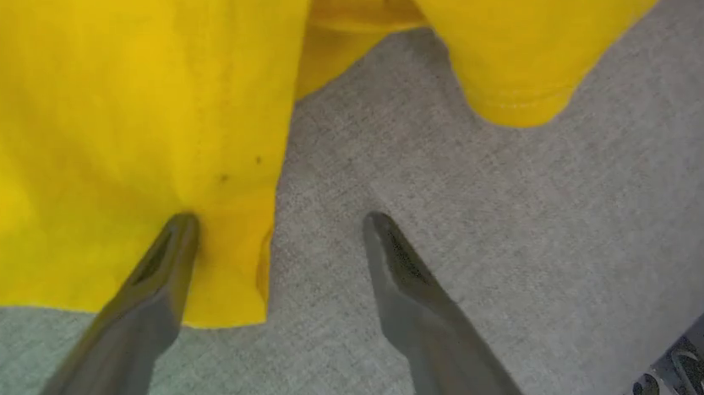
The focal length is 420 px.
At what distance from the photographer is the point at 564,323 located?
13.2 cm

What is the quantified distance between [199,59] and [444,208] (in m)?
0.071

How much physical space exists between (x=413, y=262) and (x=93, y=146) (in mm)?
73

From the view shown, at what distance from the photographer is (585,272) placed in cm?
13.2

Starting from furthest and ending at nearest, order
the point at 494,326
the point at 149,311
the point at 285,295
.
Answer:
the point at 494,326, the point at 285,295, the point at 149,311

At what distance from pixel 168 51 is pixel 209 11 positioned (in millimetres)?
12

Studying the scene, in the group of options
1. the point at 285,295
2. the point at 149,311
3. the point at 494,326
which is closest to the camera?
the point at 149,311

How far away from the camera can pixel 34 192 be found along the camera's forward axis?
81mm

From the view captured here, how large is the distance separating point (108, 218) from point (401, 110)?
7.6 centimetres

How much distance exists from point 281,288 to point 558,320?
0.083 metres

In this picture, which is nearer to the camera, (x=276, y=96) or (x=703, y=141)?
(x=276, y=96)

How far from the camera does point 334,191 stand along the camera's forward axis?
0.105 m

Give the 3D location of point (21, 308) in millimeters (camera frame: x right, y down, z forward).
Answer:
(-75, 26, 86)

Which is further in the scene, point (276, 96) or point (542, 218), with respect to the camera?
point (542, 218)

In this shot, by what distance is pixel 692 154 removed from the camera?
0.138 meters

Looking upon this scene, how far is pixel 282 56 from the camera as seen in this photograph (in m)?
0.083

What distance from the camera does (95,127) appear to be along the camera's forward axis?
0.083 m

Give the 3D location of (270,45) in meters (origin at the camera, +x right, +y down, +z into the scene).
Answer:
(-0.017, -0.031, 0.080)

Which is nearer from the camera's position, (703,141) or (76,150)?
(76,150)

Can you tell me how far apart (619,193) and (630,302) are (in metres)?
0.036

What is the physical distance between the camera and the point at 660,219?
0.455 feet

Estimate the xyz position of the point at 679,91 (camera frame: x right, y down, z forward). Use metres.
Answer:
(0.096, -0.031, 0.131)

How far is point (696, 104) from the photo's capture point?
0.133 meters
